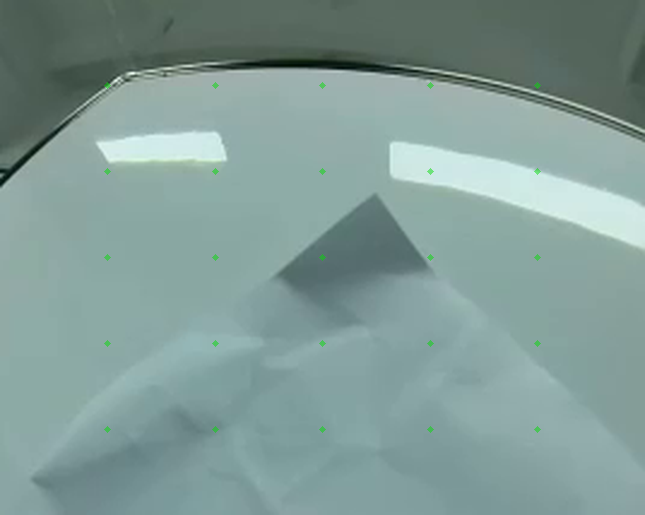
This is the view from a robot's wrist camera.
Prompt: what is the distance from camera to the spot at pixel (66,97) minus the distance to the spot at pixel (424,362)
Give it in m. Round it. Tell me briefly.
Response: About 2.81 metres further away.

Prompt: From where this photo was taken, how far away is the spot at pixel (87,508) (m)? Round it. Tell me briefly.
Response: 0.10 metres, roughly.

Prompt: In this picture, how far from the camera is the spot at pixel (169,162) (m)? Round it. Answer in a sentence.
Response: Its depth is about 0.28 metres.

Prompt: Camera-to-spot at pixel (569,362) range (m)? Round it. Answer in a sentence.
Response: The camera is 0.14 metres from the spot at pixel (569,362).

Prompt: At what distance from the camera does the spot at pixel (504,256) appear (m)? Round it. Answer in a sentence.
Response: The depth is 0.18 metres.

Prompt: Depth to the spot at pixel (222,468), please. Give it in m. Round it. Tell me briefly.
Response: Maybe 0.12 metres.

